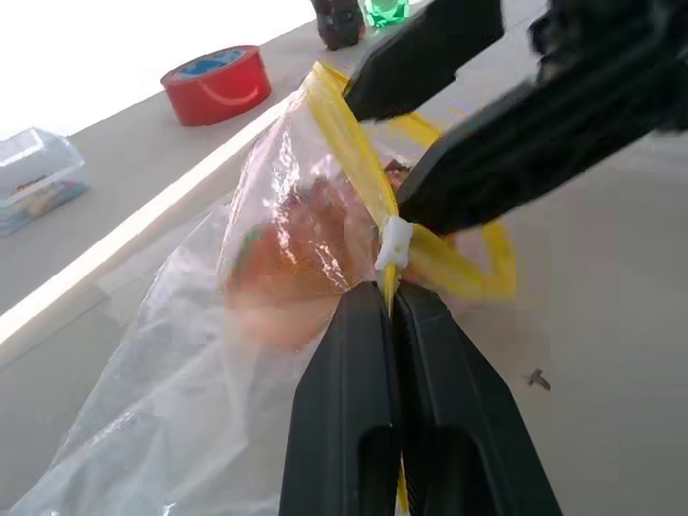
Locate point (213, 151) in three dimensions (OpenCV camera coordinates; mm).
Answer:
(-117, -99, 383)

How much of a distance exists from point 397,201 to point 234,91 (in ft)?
1.233

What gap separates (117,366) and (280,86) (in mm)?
386

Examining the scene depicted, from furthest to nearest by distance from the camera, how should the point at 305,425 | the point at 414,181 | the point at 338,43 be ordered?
the point at 338,43 → the point at 414,181 → the point at 305,425

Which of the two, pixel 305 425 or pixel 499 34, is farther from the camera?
pixel 499 34

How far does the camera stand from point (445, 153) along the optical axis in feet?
0.331

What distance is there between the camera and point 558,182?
10.7cm

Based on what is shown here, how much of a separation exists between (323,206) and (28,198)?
34.0 centimetres

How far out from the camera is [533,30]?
0.126 metres

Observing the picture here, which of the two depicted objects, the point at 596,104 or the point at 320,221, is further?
the point at 320,221

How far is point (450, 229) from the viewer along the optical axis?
4.64 inches

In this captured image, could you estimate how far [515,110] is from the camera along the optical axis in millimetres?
93

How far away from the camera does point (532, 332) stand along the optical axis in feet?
0.505

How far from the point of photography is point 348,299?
0.277ft

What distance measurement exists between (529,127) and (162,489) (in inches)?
6.20

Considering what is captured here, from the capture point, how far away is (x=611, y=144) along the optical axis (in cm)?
10.1

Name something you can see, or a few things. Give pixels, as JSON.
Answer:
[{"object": "clear plastic bag", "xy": [161, 354]}]

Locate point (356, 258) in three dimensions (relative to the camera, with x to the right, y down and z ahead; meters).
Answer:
(0.003, -0.001, 0.119)
